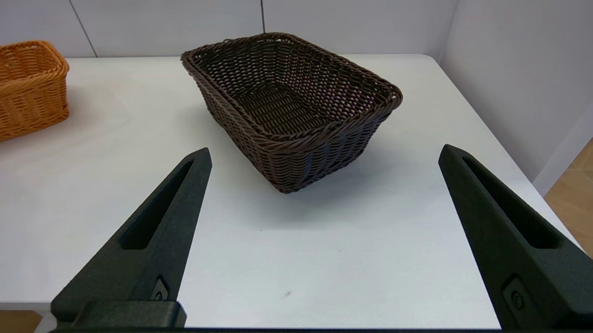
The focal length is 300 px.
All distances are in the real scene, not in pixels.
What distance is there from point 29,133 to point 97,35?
338 mm

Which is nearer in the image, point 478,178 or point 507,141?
point 478,178

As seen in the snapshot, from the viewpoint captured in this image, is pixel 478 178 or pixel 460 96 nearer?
pixel 478 178

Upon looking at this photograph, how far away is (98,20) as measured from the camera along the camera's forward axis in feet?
2.24

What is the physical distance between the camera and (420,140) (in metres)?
0.45

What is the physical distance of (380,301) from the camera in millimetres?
266

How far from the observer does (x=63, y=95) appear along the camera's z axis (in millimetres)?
501

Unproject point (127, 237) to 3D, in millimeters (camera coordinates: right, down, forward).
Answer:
(-46, 19, 80)

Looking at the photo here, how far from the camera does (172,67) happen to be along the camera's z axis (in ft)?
2.27

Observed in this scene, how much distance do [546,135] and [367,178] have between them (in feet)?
0.77

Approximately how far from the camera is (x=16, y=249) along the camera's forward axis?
1.047ft

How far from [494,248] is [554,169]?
15.41 inches

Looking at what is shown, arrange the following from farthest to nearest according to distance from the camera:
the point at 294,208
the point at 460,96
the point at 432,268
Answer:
the point at 460,96
the point at 294,208
the point at 432,268

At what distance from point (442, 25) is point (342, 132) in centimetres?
51.6

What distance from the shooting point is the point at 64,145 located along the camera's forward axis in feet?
1.52

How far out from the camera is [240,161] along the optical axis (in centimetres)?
42.1

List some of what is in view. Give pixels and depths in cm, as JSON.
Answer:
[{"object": "dark brown basket", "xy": [292, 106], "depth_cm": 51.6}, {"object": "orange-tan basket", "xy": [28, 83], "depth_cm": 44.9}]

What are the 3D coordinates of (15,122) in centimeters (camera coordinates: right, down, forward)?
(-44.2, -7.1, 46.7)
